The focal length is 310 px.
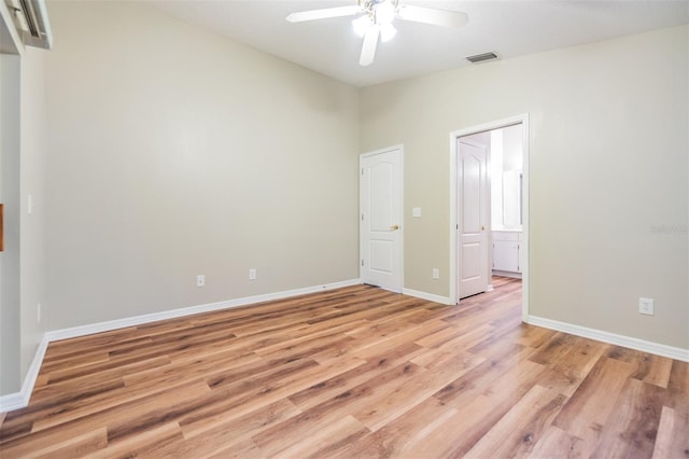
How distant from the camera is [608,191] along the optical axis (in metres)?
2.68

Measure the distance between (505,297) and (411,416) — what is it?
308cm

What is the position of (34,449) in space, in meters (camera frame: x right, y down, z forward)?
(-1.41, 1.00, 1.41)

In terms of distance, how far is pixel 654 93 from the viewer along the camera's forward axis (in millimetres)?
2479

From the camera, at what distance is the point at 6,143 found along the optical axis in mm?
1674

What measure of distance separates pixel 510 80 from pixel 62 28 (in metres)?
4.22

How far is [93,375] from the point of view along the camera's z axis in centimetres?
209

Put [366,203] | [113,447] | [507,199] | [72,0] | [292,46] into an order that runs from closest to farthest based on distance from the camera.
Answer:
[113,447]
[72,0]
[292,46]
[366,203]
[507,199]

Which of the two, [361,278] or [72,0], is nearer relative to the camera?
[72,0]

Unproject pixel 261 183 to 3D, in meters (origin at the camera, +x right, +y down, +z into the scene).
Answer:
(-1.05, -0.58, 3.89)

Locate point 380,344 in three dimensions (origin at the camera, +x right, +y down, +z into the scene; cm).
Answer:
(30, 97, 261)

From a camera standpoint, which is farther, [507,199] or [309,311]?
[507,199]

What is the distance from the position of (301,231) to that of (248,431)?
115 inches

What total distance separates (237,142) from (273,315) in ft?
6.74

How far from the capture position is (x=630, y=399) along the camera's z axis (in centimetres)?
182

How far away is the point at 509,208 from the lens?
6102 mm

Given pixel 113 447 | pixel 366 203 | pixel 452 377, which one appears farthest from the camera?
pixel 366 203

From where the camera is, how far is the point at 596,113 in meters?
2.73

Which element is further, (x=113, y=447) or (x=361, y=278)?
(x=361, y=278)

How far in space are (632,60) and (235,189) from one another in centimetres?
396

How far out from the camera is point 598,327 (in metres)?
2.76

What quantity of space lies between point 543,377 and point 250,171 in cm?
348

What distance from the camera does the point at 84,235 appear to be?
9.07 feet
